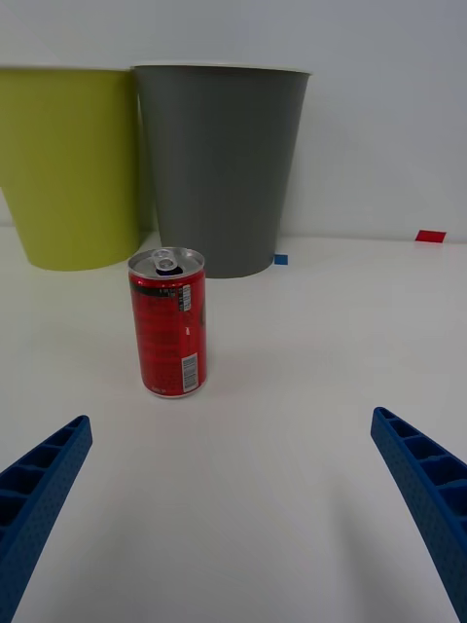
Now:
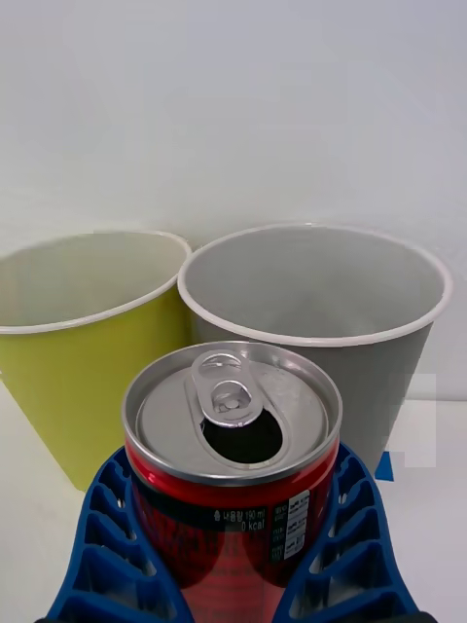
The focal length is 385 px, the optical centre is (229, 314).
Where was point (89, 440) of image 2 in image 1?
[53, 197]
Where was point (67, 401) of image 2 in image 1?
[40, 149]
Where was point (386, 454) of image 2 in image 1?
[283, 255]
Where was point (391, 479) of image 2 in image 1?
[286, 264]
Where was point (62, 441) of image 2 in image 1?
[31, 198]
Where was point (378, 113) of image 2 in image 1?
out of view
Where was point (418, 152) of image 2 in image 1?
[304, 14]
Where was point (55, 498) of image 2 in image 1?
[19, 271]
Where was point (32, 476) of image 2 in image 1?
out of view
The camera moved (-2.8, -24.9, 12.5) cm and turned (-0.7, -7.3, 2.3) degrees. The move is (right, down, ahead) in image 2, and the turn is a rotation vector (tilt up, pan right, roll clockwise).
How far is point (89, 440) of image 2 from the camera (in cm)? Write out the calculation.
Same point in image 1: (53, 197)
Lens distortion: small
Without the rotation = (53, 197) rotated by (0.7, 7.3, -2.3) degrees = (104, 204)
Shift in y = 204 - 440 = -236 px
Pixels from centre = 204 - 314 = -110 px
Depth = (focal length * move down - pixels from centre * move ahead) / shift = (385 * (-24.9) - (-110) * 12.5) / (-236) = (-9586.5 - (-1375)) / (-236) = -8211.5 / (-236) = 34.8 cm
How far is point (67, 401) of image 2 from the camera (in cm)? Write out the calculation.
Same point in image 1: (40, 149)
Lens distortion: small
Without the rotation = (40, 149) rotated by (0.7, 7.3, -2.3) degrees = (91, 159)
Shift in y = 159 - 401 = -242 px
Pixels from centre = 159 - 314 = -155 px
Depth = (focal length * move down - pixels from centre * move ahead) / shift = (385 * (-24.9) - (-155) * 12.5) / (-242) = (-9586.5 - (-1937.5)) / (-242) = -7649 / (-242) = 31.6 cm
